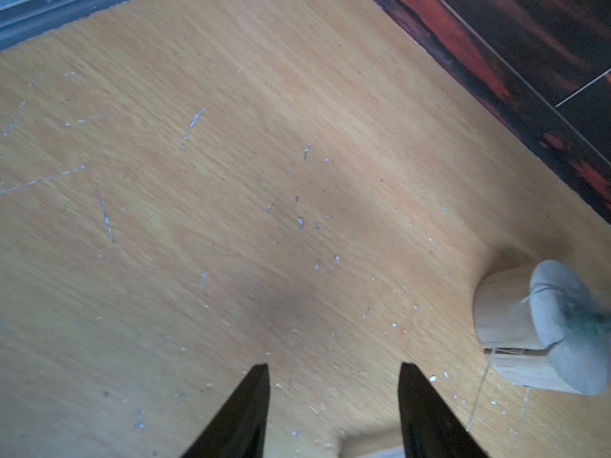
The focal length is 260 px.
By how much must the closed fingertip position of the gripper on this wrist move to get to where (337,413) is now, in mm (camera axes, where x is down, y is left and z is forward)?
(58, -11, 65)

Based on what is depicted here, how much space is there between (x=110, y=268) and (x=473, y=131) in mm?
387

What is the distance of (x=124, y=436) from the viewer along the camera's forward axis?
0.132 m

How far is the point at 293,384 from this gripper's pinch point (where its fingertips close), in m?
0.076

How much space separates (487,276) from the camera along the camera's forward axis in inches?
9.26

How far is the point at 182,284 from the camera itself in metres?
0.161

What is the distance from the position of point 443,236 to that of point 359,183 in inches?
3.79

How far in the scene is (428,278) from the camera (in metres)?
0.215

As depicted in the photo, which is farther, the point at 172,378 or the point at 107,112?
the point at 107,112

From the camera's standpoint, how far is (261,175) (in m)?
0.201

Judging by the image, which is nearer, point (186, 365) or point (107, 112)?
point (186, 365)

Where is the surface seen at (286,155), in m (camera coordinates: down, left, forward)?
(-0.056, 0.014, 0.213)

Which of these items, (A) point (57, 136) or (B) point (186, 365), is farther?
(A) point (57, 136)

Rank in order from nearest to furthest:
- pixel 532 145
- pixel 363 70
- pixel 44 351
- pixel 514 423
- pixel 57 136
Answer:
1. pixel 44 351
2. pixel 57 136
3. pixel 514 423
4. pixel 363 70
5. pixel 532 145

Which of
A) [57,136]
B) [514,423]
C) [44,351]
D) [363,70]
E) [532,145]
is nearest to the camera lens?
[44,351]

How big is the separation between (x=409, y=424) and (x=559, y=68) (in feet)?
1.414

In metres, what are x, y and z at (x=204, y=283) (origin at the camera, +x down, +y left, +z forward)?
(0.032, 0.061, 0.164)

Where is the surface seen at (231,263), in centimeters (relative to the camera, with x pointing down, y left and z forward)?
(2.1, 4.7, 17.3)

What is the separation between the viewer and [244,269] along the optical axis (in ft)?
0.570

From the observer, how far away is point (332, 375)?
16.6 cm

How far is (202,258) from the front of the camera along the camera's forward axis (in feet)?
0.554

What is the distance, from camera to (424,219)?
0.236 meters

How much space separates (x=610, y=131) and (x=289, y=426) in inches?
19.25

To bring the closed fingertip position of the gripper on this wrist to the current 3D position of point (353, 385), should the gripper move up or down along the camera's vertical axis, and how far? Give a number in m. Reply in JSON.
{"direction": "down", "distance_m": 0.046}

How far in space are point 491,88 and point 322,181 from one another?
1.053 feet

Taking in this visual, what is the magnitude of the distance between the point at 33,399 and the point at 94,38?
21.3cm

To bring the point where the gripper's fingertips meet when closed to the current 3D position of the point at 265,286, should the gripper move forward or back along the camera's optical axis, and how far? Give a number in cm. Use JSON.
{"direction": "forward", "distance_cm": 8.0}
